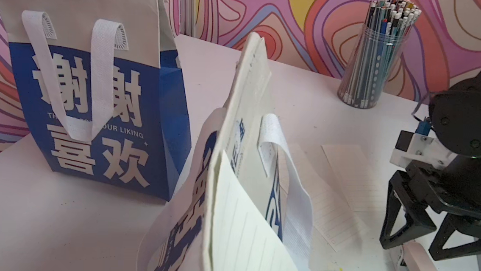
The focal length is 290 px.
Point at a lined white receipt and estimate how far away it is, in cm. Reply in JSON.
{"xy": [362, 187], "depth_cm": 45.5}
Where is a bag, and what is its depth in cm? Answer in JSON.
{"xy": [90, 37], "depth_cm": 30.6}
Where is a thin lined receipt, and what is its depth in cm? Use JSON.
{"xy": [336, 221], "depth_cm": 41.0}
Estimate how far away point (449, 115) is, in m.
0.236
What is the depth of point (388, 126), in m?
0.572
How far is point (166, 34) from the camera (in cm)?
30.7
